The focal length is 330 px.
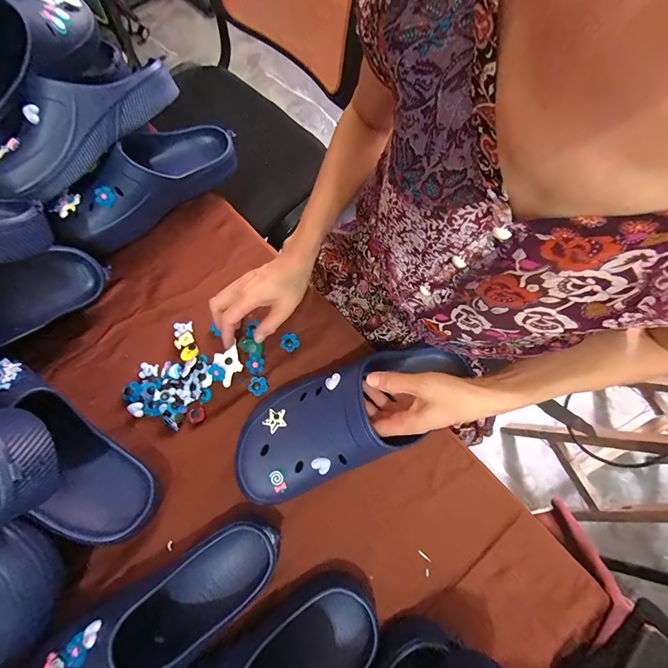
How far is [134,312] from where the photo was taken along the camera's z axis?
0.469 m

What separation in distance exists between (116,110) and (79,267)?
20.3 cm

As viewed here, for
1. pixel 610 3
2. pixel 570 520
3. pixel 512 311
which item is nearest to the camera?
pixel 610 3

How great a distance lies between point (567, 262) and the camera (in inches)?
8.18

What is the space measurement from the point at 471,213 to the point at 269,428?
291 millimetres

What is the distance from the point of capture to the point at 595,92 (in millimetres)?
146

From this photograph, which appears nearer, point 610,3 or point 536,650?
point 610,3

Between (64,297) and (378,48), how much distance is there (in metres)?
0.469

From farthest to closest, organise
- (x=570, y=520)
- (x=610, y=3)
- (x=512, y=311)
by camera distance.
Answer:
(x=570, y=520), (x=512, y=311), (x=610, y=3)

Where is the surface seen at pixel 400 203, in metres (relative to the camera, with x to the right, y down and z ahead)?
(0.057, -0.112, 0.283)

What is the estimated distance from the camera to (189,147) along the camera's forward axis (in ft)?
1.662

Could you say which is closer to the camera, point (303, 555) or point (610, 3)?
point (610, 3)

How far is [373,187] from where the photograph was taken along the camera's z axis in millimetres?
460

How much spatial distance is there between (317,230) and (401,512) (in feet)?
1.200

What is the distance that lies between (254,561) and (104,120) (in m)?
0.546

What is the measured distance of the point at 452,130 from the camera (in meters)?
0.219

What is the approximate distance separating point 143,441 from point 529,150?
50.3cm

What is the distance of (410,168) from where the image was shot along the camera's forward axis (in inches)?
10.01

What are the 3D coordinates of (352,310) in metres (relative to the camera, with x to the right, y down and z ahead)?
(0.030, -0.038, 0.521)

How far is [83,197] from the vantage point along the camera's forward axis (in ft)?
1.463

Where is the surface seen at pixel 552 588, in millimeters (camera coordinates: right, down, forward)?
(255, 296, 382)

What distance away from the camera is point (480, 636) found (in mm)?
369

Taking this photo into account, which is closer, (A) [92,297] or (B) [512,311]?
(B) [512,311]
